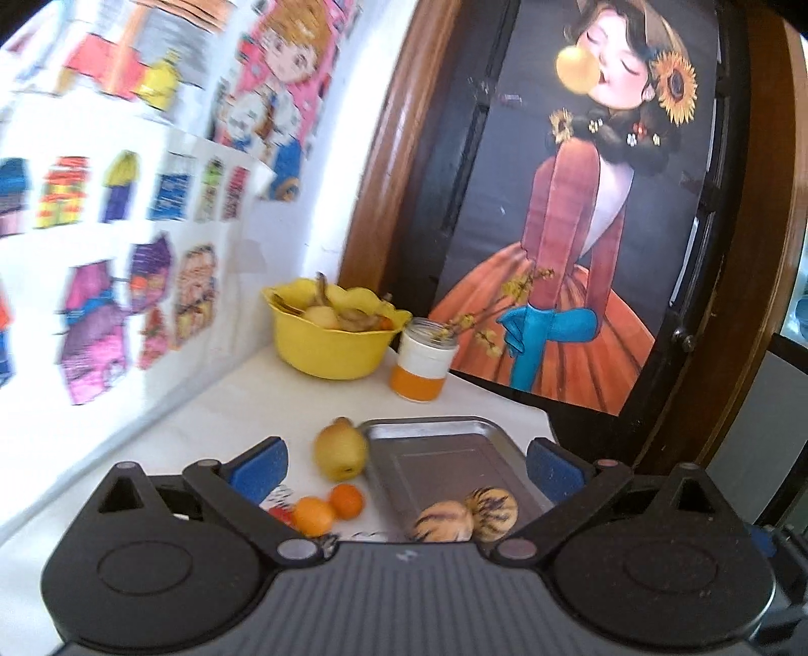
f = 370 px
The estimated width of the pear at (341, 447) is 52 millimetres.
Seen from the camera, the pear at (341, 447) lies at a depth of 332 millimetres.
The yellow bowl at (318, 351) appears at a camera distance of 476 millimetres.
